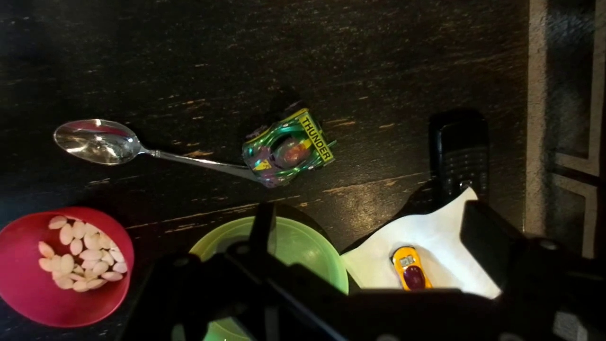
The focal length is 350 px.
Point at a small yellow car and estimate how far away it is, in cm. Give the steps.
Location: (405, 257)
Edges: (398, 275), (421, 265)
Apparent size = √((421 - 398)² + (275 - 265)²) = 25 px
True size ≈ 2.7 cm
Depth = focal length · true size / apparent size = 350 · 2.7 / 25 = 37.8 cm
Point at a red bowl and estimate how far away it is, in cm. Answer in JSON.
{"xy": [59, 308], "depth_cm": 34.7}
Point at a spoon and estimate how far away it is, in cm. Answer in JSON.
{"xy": [97, 140], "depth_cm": 31.9}
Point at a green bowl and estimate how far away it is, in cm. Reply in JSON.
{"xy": [304, 247], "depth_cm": 38.3}
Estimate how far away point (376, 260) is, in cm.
39.2
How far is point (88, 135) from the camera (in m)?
0.315
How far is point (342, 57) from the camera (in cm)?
33.5
